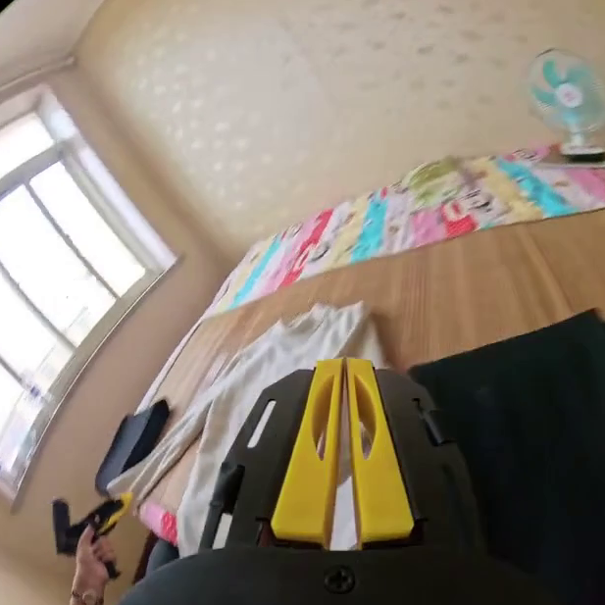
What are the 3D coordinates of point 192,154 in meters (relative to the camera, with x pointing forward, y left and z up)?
(1.951, 0.858, 1.173)

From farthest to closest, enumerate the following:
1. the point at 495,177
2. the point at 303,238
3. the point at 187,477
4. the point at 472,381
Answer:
the point at 303,238 > the point at 495,177 > the point at 187,477 > the point at 472,381

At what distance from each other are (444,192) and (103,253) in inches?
96.38

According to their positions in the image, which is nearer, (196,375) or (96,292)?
(196,375)

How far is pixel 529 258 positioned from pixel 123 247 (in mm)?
2697

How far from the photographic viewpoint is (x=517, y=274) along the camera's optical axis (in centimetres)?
56.3

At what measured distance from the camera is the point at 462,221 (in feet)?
2.99

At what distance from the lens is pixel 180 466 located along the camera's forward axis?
2.321 feet

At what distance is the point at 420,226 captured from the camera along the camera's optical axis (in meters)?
1.07

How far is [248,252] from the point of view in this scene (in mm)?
2220

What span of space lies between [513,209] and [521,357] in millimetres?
847

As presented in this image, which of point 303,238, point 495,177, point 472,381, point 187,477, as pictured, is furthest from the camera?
point 303,238

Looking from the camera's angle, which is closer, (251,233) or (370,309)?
(370,309)

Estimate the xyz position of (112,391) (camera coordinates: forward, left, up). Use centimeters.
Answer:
(154.5, 129.9, -51.3)

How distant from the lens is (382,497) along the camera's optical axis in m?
0.05

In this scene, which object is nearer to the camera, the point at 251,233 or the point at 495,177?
the point at 495,177

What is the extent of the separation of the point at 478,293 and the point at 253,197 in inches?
72.10

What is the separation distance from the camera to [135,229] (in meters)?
2.17

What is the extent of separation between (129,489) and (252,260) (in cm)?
159.1

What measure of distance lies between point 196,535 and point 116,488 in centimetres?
50.8

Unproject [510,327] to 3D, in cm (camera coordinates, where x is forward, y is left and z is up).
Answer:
(46.4, -42.8, -3.2)

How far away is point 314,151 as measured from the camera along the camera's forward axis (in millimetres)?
1684

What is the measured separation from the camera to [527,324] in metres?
0.45
